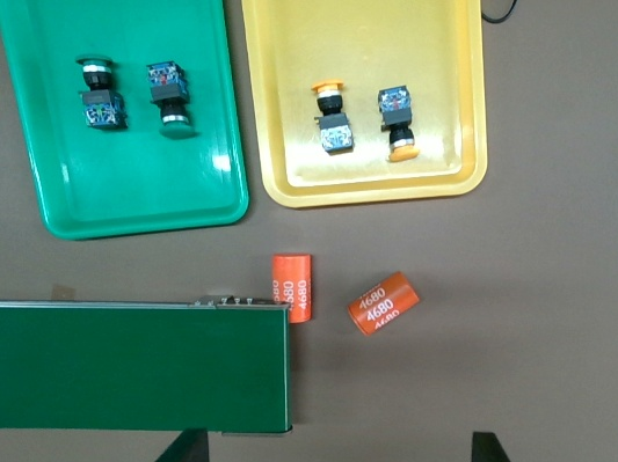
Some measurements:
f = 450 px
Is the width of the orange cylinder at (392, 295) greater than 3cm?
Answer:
yes
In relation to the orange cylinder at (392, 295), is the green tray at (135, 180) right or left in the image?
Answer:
left
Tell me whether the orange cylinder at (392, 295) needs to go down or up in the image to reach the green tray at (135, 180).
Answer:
up
